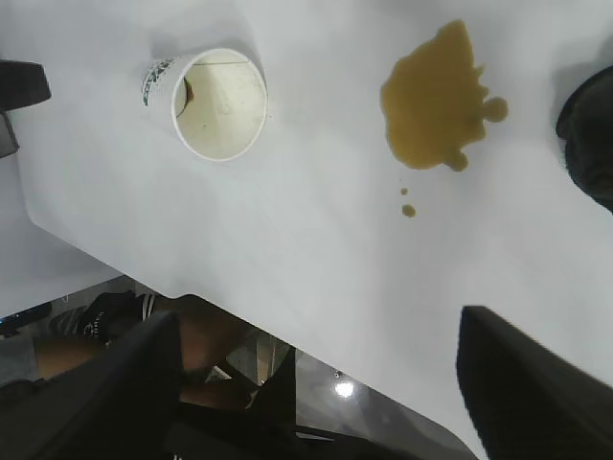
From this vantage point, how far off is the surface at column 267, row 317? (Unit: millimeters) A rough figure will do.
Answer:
467 millimeters
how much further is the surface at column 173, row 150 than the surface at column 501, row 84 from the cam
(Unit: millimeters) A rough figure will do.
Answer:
207 millimeters
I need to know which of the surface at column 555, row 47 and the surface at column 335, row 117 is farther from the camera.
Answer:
the surface at column 335, row 117
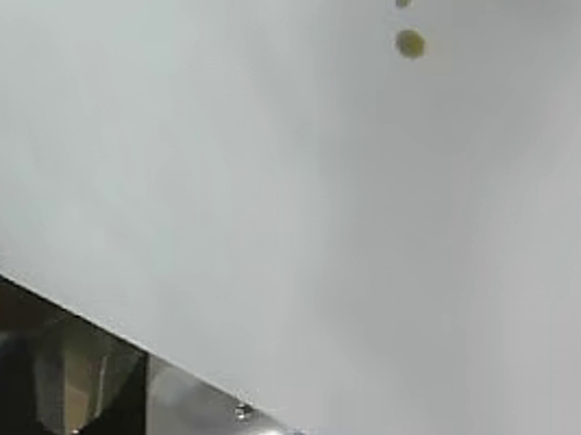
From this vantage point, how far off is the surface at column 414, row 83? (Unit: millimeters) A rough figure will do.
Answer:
352 millimeters
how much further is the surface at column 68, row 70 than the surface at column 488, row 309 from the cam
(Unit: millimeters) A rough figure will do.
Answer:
75 millimeters
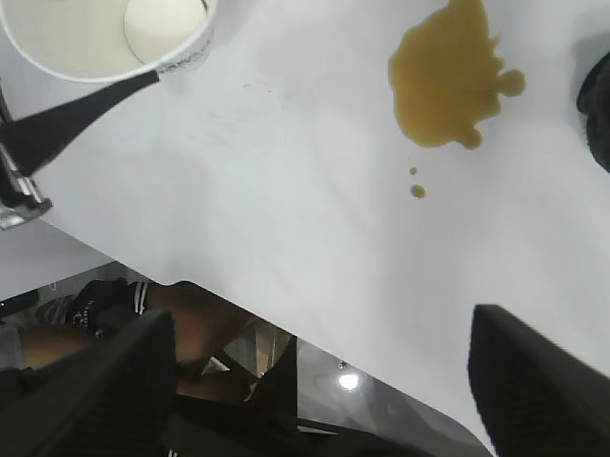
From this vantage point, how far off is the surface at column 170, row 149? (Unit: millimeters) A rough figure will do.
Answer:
503 millimeters
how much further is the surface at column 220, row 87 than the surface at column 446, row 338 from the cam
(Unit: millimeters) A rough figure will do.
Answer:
77 millimeters
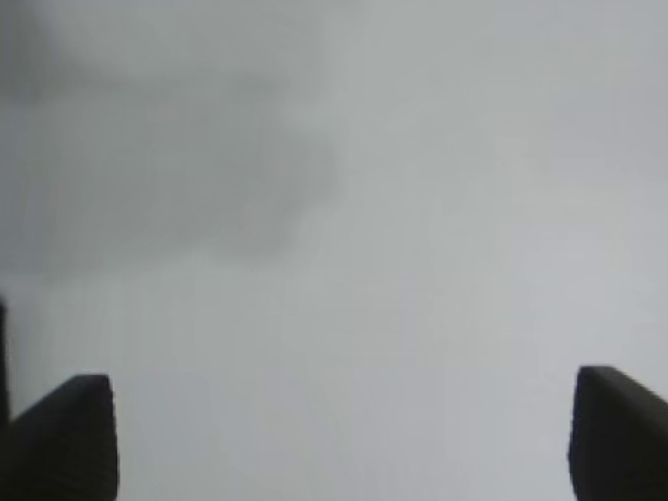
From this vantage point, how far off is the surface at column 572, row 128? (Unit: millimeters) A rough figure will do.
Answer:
262 millimeters
